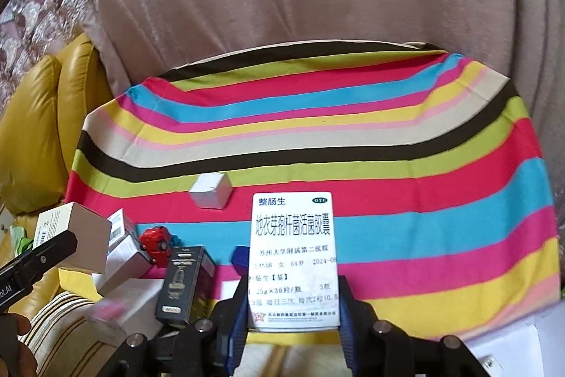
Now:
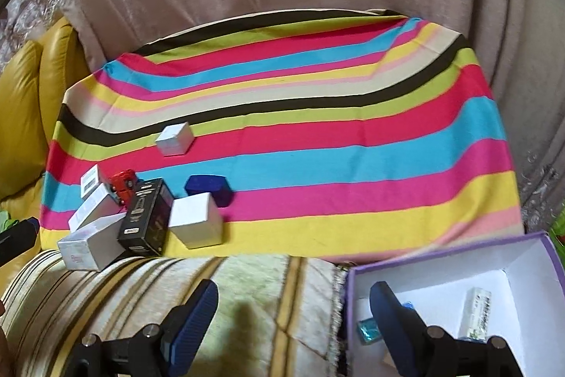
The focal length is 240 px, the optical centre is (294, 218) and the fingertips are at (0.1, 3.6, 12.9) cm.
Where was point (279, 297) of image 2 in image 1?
out of view
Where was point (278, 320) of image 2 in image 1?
out of view
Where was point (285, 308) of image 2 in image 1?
out of view
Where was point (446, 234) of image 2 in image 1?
[497, 315]
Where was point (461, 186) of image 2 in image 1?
[514, 262]
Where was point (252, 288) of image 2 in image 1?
out of view
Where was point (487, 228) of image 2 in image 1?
[531, 302]
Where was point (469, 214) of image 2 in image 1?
[519, 295]
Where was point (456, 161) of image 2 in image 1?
[510, 233]
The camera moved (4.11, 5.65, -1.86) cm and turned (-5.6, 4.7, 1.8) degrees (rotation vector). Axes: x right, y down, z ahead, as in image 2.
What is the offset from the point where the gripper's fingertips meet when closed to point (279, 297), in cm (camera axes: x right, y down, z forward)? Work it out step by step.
Match in image 1: out of view, so can't triangulate
Depth by eye ≈ 15.7 cm
Right of the camera ≈ -1.0 cm
Down from the camera ≈ 5.4 cm
Offset = (right, down, depth) − fingertips = (-1.0, 5.4, 15.7) − (0.1, 3.6, 12.9) = (-1.1, 1.8, 2.8) cm
Between the fingers? no
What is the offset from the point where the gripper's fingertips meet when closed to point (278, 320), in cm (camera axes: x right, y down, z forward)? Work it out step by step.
Match in image 1: out of view, so can't triangulate
Depth by eye ≈ 14.3 cm
Right of the camera ≈ -1.0 cm
Down from the camera ≈ 6.5 cm
Offset = (right, down, depth) − fingertips = (-1.0, 6.5, 14.3) − (0.1, 3.6, 12.9) = (-1.1, 2.9, 1.4) cm
Between the fingers? no
